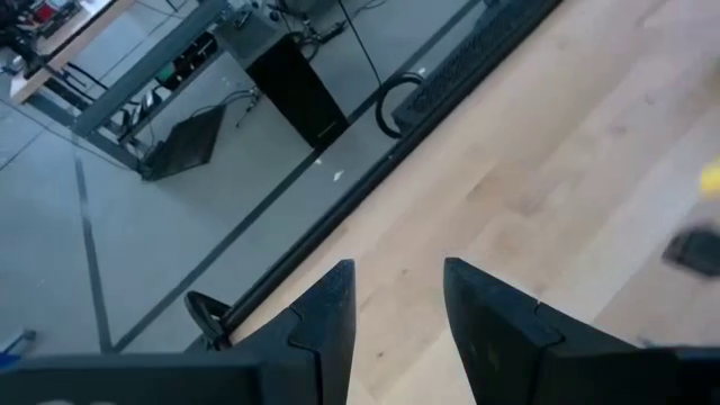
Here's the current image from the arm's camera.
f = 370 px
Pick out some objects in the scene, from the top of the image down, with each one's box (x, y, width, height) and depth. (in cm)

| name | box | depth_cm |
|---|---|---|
| metal frame workbench | [27, 0, 225, 177] | 211.2 |
| black plastic object | [155, 32, 63, 59] | 237.5 |
| black plastic object | [246, 34, 103, 113] | 160.4 |
| black plastic object | [375, 72, 48, 66] | 175.3 |
| black plastic object | [141, 105, 85, 76] | 242.9 |
| black plastic object | [184, 291, 48, 60] | 50.2 |

